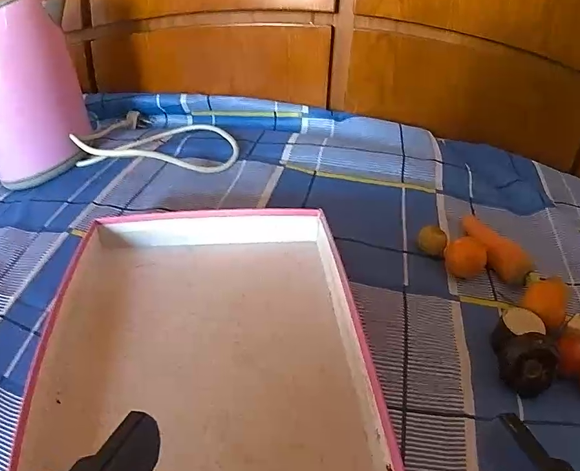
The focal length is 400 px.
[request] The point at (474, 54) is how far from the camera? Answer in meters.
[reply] 0.449 m
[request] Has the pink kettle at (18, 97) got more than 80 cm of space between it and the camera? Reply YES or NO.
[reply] NO
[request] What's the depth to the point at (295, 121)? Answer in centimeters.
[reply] 53.4 cm
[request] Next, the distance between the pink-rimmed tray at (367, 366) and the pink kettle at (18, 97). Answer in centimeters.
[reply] 45.7 cm
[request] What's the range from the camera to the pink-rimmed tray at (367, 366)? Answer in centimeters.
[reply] 19.9 cm
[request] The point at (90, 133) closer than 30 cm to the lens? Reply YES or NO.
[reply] NO
